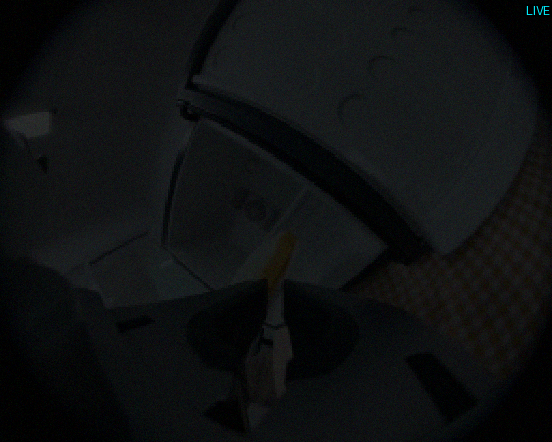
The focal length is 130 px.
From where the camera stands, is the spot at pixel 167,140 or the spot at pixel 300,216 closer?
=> spot at pixel 300,216
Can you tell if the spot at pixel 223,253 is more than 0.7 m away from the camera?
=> no
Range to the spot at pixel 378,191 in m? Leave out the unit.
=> 0.119
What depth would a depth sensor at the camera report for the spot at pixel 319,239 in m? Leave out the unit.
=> 0.425
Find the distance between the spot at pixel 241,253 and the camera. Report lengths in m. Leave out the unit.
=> 0.485
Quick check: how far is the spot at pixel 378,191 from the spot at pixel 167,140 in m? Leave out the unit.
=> 1.715
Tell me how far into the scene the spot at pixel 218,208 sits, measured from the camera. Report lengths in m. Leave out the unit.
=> 0.466
